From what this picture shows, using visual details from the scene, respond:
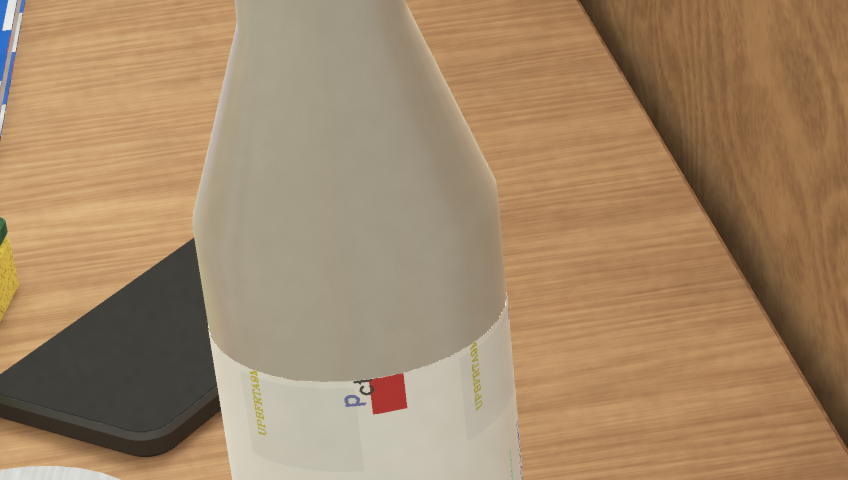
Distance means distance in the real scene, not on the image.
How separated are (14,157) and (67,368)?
18.3 cm

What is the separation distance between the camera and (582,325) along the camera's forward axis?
0.646 m

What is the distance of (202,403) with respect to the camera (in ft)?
2.007

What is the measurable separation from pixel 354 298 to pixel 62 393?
0.248 meters

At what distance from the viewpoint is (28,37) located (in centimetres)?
91.0

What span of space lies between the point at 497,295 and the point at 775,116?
0.785ft

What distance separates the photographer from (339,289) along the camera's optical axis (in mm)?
394

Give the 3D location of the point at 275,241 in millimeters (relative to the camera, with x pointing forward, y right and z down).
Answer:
(394, -27, 0)

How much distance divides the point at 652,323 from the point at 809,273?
51mm

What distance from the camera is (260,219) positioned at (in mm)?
395

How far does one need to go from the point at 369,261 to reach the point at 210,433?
0.230 m

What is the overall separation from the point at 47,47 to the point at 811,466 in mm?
443

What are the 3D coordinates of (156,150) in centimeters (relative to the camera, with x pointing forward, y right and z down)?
(79.1, -9.9, -3.3)

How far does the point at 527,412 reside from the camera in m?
0.605

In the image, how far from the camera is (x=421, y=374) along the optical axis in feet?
1.329

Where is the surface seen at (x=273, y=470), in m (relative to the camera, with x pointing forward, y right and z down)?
(0.419, -0.029, 0.045)

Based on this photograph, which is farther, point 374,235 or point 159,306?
point 159,306

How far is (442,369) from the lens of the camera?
40.7cm

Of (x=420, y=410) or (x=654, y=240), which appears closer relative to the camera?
(x=420, y=410)

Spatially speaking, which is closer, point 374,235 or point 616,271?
point 374,235

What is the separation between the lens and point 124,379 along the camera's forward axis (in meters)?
0.626
